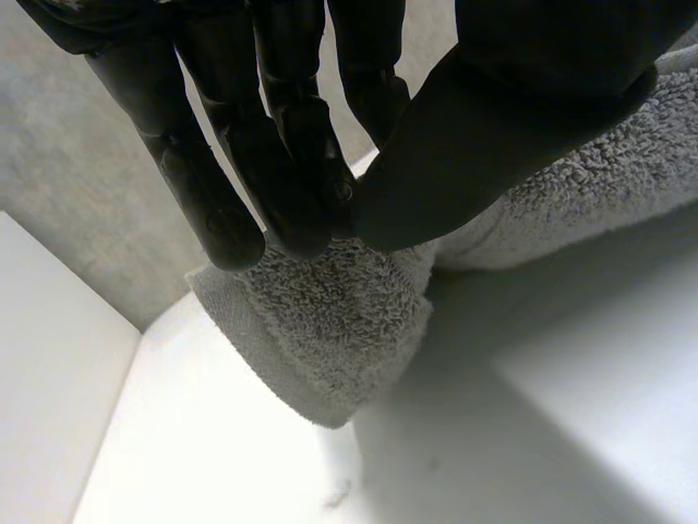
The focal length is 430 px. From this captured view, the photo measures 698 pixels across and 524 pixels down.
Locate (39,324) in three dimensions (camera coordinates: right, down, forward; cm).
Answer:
(-38.6, 7.4, 52.8)

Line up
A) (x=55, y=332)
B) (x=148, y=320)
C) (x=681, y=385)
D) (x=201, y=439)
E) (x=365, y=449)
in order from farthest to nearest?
1. (x=148, y=320)
2. (x=55, y=332)
3. (x=201, y=439)
4. (x=365, y=449)
5. (x=681, y=385)

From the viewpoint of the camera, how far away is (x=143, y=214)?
0.684 m

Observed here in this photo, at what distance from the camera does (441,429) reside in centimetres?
21.8

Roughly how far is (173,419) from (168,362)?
0.144m

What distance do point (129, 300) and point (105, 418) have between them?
256mm

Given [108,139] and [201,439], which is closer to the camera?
[201,439]

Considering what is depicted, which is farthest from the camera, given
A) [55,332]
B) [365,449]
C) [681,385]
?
[55,332]

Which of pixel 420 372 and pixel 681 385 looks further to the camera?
pixel 420 372

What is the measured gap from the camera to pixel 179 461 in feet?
1.156

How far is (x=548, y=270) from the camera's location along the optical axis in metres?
0.261

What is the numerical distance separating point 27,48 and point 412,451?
0.707 meters

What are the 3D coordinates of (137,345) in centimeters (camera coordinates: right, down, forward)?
(-34.1, 12.8, 68.5)

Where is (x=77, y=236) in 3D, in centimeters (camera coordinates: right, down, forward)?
(-42.6, -4.6, 66.6)

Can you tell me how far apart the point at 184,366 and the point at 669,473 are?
469 millimetres

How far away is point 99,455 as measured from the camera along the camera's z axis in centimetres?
45.5

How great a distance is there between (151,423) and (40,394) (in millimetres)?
131

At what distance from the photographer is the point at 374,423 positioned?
0.819 ft

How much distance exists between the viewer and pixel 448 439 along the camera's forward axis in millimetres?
210

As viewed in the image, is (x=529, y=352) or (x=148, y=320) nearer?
(x=529, y=352)

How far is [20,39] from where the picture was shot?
57.1 centimetres

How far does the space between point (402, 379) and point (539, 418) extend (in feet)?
0.292

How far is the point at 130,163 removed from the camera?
0.656 meters
